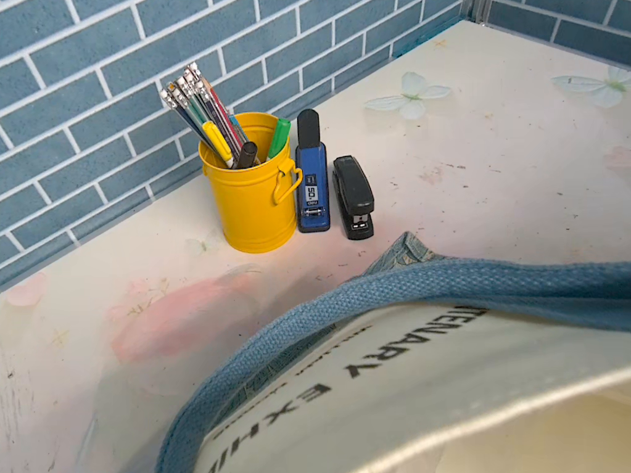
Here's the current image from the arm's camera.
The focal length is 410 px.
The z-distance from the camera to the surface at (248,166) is 42.5 centimeters.
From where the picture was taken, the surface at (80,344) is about 41.4 centimeters away.
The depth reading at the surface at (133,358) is 40.1 centimeters.
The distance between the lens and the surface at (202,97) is 39.4 centimeters.
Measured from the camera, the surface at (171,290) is 45.4 centimeters away.
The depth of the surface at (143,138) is 52.0 centimeters.
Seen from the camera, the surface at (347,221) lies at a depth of 48.9 centimeters.
